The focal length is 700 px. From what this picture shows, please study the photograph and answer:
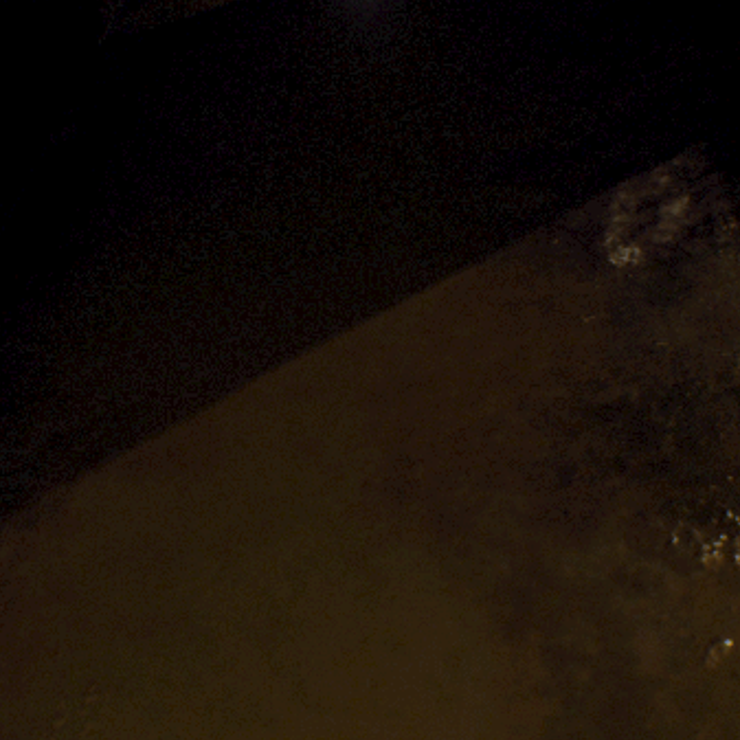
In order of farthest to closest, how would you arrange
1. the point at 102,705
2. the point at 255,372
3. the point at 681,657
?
the point at 255,372 → the point at 102,705 → the point at 681,657

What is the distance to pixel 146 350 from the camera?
125 cm

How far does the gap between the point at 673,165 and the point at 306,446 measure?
0.82 meters

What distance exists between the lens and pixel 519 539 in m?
0.93

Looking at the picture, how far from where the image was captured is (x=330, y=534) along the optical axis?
975 mm

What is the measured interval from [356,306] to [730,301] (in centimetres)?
56

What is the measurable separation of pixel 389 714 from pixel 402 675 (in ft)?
0.15

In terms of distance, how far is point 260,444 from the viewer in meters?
1.08

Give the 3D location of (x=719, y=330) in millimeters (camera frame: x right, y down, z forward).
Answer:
(490, -61, 1067)

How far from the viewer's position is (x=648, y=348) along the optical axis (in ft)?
3.51

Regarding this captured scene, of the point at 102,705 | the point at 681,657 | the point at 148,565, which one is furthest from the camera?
the point at 148,565

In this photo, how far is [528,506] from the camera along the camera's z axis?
95 cm

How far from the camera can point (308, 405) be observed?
111 centimetres

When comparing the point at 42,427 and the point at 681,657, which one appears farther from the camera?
the point at 42,427

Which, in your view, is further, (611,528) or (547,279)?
(547,279)

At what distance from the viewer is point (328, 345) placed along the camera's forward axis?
1178 millimetres

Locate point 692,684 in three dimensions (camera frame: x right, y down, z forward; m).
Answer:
(0.33, 0.33, 0.81)

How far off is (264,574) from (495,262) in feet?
2.10

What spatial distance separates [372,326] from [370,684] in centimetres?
55

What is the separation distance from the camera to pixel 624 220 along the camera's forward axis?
1.23 m

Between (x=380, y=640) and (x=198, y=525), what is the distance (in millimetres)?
309

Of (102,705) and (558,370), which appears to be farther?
(558,370)

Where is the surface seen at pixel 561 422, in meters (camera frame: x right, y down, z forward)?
(0.26, 0.07, 1.02)
